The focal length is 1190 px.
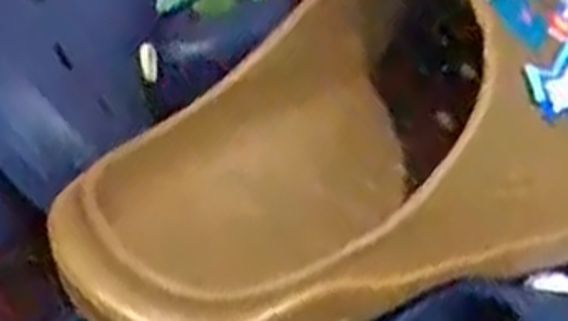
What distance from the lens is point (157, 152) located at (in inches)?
16.91

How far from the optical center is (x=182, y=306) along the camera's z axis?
0.395 m

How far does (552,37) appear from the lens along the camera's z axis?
47.1 centimetres

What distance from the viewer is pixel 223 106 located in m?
0.441

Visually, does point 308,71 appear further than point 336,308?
Yes

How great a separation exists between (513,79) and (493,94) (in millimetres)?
16

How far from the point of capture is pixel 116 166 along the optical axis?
0.416 m

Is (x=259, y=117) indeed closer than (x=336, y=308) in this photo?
No

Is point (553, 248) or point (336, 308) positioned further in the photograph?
point (553, 248)

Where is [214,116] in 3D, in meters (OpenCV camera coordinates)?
(-0.026, -0.016, 0.440)

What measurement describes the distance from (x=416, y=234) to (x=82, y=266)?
11.6 centimetres

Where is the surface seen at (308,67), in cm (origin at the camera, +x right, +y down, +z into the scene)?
(0.9, -3.5, 45.6)

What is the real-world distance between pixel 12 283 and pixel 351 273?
14.17 inches

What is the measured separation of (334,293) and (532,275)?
0.102 meters

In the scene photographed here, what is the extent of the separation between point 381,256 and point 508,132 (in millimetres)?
61

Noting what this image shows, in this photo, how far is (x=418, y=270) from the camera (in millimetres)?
416

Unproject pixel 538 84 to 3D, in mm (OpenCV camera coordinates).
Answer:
(89, -27, 431)

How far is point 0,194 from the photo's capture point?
681 mm

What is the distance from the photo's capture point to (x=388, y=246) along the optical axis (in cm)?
40.0

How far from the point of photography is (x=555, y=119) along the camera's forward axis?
43.7 centimetres

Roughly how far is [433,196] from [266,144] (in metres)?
0.084
